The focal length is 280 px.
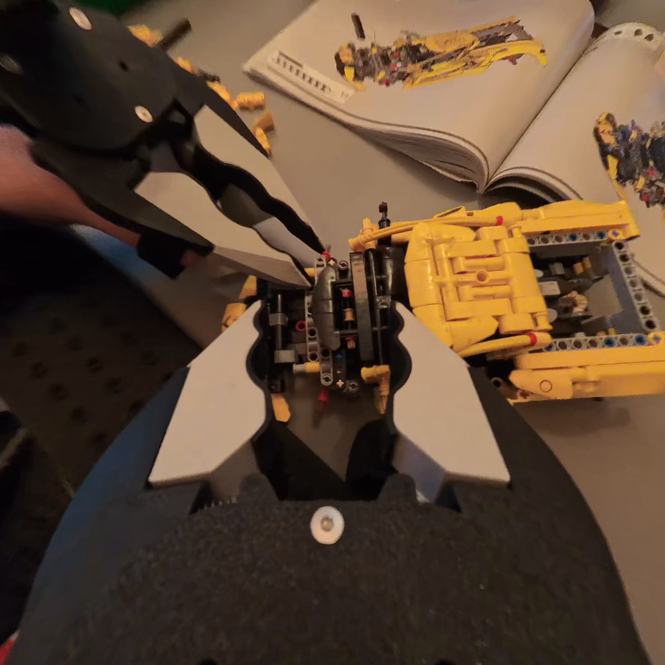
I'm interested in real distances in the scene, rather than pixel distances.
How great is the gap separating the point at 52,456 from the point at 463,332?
0.756 ft

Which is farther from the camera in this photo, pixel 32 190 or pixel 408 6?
pixel 408 6

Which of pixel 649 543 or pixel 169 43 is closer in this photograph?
pixel 649 543

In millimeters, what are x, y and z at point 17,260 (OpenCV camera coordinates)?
(-226, -52, 200)

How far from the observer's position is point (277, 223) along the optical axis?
0.742ft

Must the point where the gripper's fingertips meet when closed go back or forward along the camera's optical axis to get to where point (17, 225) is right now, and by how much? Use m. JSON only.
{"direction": "forward", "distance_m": 0.055}

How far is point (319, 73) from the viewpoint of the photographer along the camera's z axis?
0.271 metres

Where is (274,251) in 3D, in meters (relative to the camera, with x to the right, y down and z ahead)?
(-0.034, -0.047, 0.163)

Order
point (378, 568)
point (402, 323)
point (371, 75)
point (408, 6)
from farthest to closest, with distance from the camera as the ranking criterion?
point (408, 6) > point (371, 75) > point (402, 323) > point (378, 568)

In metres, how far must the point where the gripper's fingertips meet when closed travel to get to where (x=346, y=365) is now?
0.038

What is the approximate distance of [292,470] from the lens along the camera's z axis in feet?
0.526

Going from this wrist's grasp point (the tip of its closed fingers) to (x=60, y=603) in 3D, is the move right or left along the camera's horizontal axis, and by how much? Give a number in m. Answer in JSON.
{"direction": "left", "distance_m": 0.042}

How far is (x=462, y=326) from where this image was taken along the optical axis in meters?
0.128

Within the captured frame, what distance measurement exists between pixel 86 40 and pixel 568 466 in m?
0.333

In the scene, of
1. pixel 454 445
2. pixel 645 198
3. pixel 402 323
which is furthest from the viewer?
pixel 645 198

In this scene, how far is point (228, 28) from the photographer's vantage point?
0.982ft

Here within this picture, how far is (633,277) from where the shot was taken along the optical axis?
6.15 inches

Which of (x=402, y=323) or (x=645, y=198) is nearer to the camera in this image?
(x=402, y=323)

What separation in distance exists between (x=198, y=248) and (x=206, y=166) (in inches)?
2.12

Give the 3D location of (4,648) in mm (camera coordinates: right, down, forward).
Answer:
(-165, 159, 140)

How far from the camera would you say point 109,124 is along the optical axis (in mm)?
122

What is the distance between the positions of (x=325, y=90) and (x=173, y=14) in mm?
216

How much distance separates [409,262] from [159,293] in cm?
18.8

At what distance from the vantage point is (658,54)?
218 millimetres

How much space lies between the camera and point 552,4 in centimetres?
24.0

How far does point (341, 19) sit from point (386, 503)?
0.431 m

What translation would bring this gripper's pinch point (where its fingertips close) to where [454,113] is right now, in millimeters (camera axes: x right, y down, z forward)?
(96, -157, 66)
